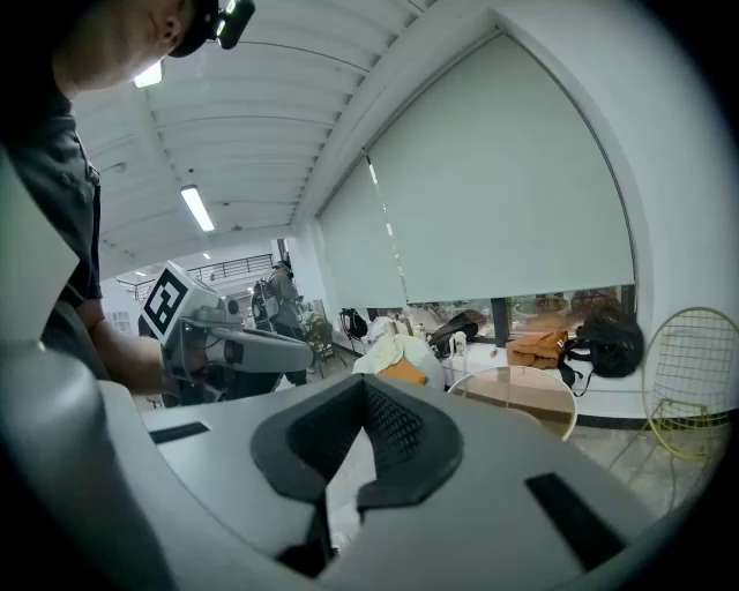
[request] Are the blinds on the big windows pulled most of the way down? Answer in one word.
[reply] Yes
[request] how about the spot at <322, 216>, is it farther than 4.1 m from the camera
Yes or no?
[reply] No
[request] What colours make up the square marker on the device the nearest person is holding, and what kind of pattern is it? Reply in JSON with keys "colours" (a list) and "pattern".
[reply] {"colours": ["black", "white"], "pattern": "blocky fiducial marker"}
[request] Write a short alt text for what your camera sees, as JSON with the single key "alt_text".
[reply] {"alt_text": "Fisheye view past gripper jaws into a white room with large window blinds, bags by the wall, a wire chair, and a person in dark clothes at the left."}
